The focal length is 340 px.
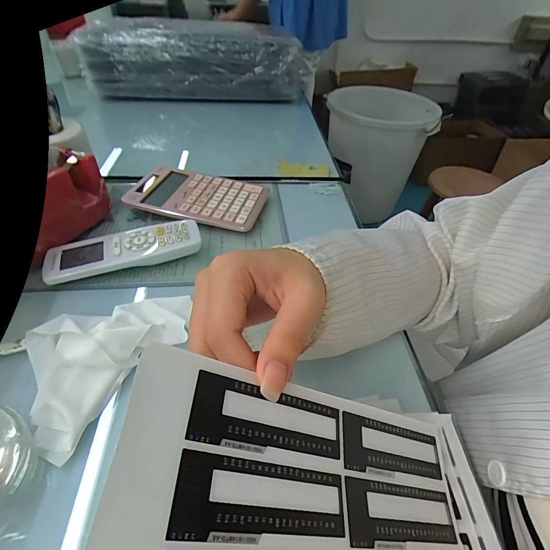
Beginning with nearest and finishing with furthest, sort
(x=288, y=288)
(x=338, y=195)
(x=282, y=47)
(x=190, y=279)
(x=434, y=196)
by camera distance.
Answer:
(x=288, y=288) < (x=190, y=279) < (x=338, y=195) < (x=282, y=47) < (x=434, y=196)

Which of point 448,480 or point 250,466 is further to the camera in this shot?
point 448,480

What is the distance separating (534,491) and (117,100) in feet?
3.152

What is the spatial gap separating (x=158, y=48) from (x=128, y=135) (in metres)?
0.230

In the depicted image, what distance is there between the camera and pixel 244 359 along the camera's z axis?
0.172 metres

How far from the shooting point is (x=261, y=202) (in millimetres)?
462

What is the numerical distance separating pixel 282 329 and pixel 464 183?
51.73 inches

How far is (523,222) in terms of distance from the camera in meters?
0.237

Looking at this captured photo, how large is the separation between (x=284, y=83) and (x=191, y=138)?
268mm

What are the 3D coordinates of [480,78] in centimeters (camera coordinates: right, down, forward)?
(118.4, -113.3, 194.7)

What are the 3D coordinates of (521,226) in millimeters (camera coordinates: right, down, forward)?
(174, -34, 238)

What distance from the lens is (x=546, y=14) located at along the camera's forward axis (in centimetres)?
195.9

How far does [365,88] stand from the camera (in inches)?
63.21

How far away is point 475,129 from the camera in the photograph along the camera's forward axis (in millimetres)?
1891

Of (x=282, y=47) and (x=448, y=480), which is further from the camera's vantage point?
(x=282, y=47)

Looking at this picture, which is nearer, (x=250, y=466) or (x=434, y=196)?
(x=250, y=466)

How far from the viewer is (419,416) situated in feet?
0.837

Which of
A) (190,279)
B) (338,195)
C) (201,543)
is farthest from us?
(338,195)

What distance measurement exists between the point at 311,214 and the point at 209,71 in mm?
503

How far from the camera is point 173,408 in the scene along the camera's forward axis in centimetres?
14.1

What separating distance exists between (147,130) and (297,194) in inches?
21.86

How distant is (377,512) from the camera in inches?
6.97

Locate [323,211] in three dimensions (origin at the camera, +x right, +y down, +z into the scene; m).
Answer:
(0.072, -0.094, 0.504)
